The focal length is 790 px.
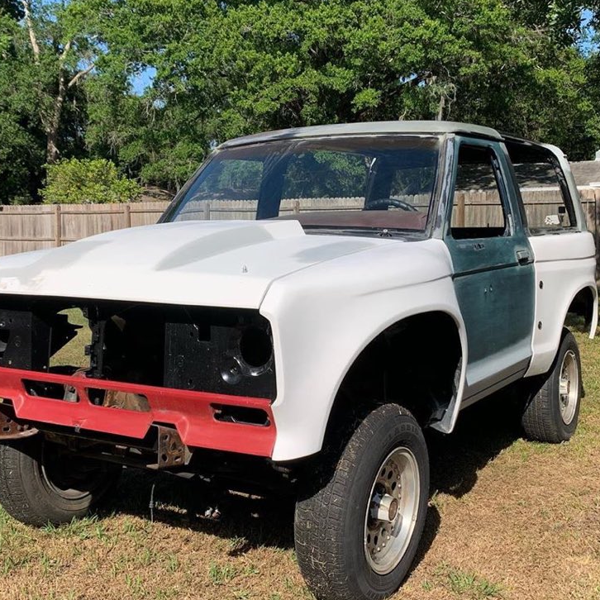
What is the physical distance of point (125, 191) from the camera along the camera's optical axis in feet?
84.9

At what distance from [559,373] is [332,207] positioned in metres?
2.08

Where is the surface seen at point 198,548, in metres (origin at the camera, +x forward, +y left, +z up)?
(3.88, 0.50, -1.22)

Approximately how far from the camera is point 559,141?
125ft

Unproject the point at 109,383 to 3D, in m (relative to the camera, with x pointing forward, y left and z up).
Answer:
(2.91, 0.71, -0.31)

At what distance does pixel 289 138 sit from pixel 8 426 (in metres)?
2.24

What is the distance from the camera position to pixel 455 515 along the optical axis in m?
4.31

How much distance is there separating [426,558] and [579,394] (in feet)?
8.63

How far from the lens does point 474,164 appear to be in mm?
4740

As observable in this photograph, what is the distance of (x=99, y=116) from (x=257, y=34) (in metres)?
9.39

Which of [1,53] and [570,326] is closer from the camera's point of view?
[570,326]

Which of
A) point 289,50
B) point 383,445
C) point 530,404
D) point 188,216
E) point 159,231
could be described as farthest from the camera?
point 289,50

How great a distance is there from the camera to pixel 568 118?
97.6 feet

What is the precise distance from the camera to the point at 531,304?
4.72 metres

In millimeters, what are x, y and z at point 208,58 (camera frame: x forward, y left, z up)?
(26077, 3065, 8112)

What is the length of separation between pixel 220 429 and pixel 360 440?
24.5 inches

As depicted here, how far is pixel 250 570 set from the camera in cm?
365

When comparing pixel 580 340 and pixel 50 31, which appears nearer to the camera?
pixel 580 340

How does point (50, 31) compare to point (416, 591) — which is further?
point (50, 31)

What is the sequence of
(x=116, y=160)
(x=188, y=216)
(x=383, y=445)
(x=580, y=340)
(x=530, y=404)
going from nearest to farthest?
1. (x=383, y=445)
2. (x=188, y=216)
3. (x=530, y=404)
4. (x=580, y=340)
5. (x=116, y=160)

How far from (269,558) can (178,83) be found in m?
25.7

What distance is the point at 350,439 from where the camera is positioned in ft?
10.2

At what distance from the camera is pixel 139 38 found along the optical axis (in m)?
27.9
